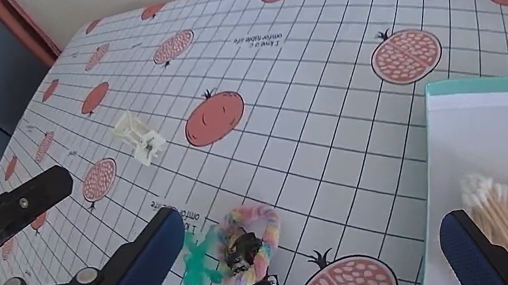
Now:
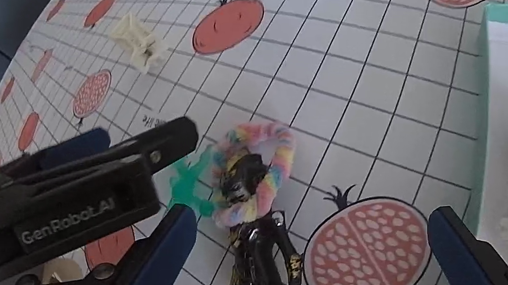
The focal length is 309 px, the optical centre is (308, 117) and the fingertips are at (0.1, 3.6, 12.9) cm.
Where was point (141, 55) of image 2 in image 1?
[143, 150]
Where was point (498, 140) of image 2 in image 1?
[443, 199]
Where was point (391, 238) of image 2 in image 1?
out of view
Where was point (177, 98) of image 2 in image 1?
[179, 186]
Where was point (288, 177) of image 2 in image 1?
[277, 247]
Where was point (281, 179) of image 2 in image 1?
[271, 251]
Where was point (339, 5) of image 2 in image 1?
[306, 95]
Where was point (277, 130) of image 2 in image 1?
[265, 211]
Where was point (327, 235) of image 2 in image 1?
out of view
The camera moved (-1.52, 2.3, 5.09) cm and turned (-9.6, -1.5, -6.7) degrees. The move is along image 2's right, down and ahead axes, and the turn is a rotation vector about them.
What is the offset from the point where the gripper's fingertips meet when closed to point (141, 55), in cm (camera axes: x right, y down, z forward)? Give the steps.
In image 1: (143, 150)
Lens distortion: too large to triangulate
Depth ~ 26.8 cm
Right of the camera ~ -16.4 cm
Down from the camera ~ -6.0 cm
From the fingertips = (right, down, depth) - fingertips = (-16.4, -6.0, 26.8) - (0.1, 3.6, 12.9) = (-16.5, -9.6, 13.9) cm
Between the fingers? no
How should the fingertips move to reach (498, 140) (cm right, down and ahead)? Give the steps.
In image 1: (443, 199)
Lens distortion: too large to triangulate
Depth ~ 15.8 cm
Right of the camera ~ 11.3 cm
Down from the camera ~ 1.4 cm
From the fingertips = (right, down, depth) - fingertips = (11.3, 1.4, 15.8) - (0.1, 3.6, 12.9) = (11.2, -2.2, 2.9) cm
Between the fingers? no
